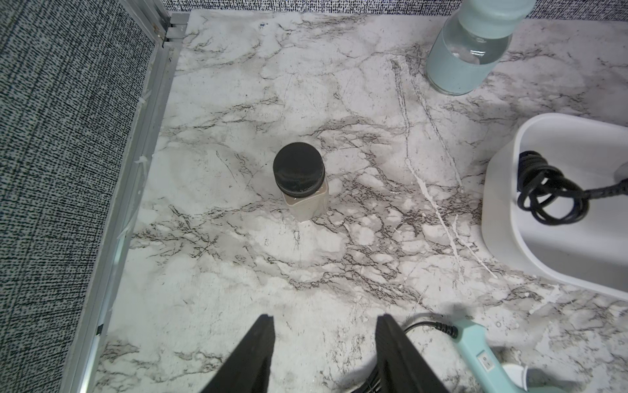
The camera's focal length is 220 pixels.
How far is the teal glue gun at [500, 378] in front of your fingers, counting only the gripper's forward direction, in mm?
54 millimeters.

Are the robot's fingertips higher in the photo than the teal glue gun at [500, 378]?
Yes.

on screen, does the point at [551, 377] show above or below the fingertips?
Below.

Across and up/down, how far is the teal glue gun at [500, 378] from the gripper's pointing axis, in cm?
Right 17.4 centimeters / down 15.3 centimeters.

